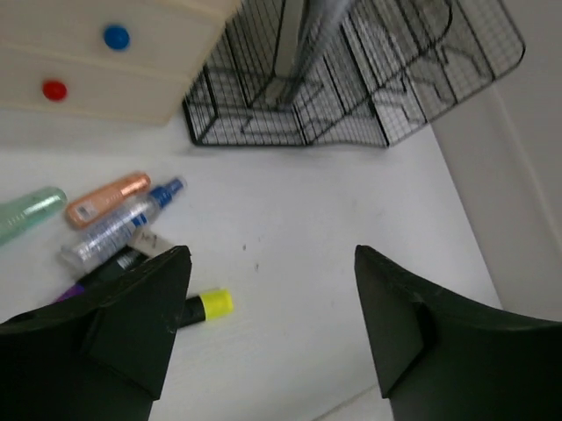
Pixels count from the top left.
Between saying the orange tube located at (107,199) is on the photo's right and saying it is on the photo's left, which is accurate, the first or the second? The second
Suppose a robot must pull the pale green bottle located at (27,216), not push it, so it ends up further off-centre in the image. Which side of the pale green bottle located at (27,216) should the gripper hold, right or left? Left
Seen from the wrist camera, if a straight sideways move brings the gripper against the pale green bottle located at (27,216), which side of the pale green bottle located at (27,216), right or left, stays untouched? Left
